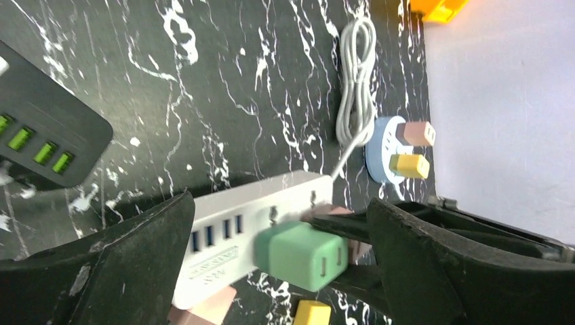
**Question:** Suppose someone mistakenly exchanged the positions of the yellow cube plug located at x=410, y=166 and the short black power strip located at x=56, y=135. Would the yellow cube plug end up on the left or right of the short black power strip located at x=56, y=135 from this camera's view?
**Answer:** left

**Question:** To set a cup down as far from the short black power strip located at x=56, y=135 as possible, which side of the image should it go on, left or right?
**Answer:** right

**Question:** For an observer way out past the yellow cube plug and the short black power strip located at x=56, y=135, facing the camera, which would be the background object, the yellow cube plug or the short black power strip located at x=56, y=135?
**Answer:** the short black power strip

**Question:** If this photo were placed immediately to the right of another photo, would the yellow cube plug be closer to the join than to this photo's outer edge?
**Answer:** no

**Question:** With only the camera's flash as light, would the white power strip located at x=238, y=211 receive more flash light than the yellow cube plug?
**Answer:** yes

